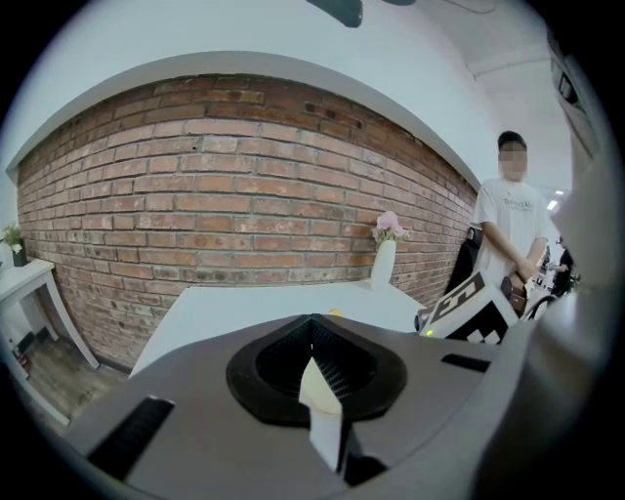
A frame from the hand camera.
Is the gap between the camera and point x=306, y=199 smaller than 35 cm?
Options: No | Yes
Answer:
No
is point x=325, y=253 nearer to camera compared to point x=444, y=185
Options: Yes | No
Answer:
Yes
How far off is point x=317, y=118 from point x=325, y=253?
Options: 19 cm | 30 cm | 47 cm | 74 cm
Answer:
47 cm
Point x=323, y=324 and point x=283, y=190: which one is nearer to the camera?
Options: point x=283, y=190 | point x=323, y=324
Answer:
point x=323, y=324
From the camera, how far is point x=317, y=118?
Options: 59 cm | 27 cm | 88 cm | 40 cm
Answer:
40 cm
What's the z-distance of point x=375, y=240 from the camera?
Options: 60 cm | 37 cm | 96 cm
Answer:
60 cm
Q: distance between point x=306, y=199 and point x=444, y=185?
Options: 163 cm | 89 cm
Answer:
89 cm
what's the real distance point x=375, y=240 to point x=283, y=190
Options: 42 cm | 28 cm
Answer:
42 cm
